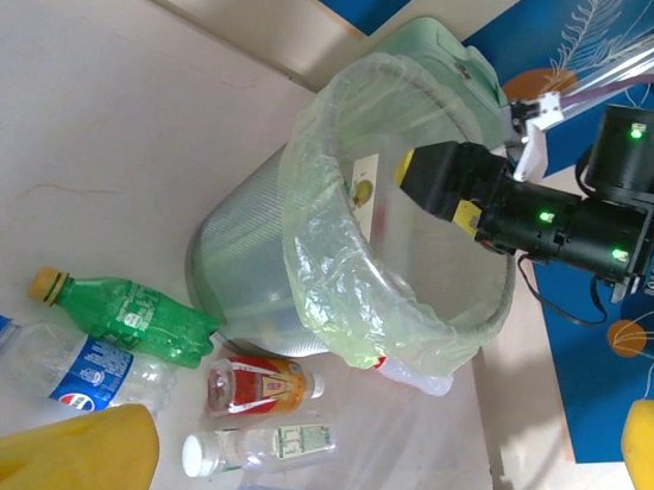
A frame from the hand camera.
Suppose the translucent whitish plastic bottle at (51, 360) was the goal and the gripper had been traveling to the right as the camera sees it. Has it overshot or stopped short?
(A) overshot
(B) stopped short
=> A
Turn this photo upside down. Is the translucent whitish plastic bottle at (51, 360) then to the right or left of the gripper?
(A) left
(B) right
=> B
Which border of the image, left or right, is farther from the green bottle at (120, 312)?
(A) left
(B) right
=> B
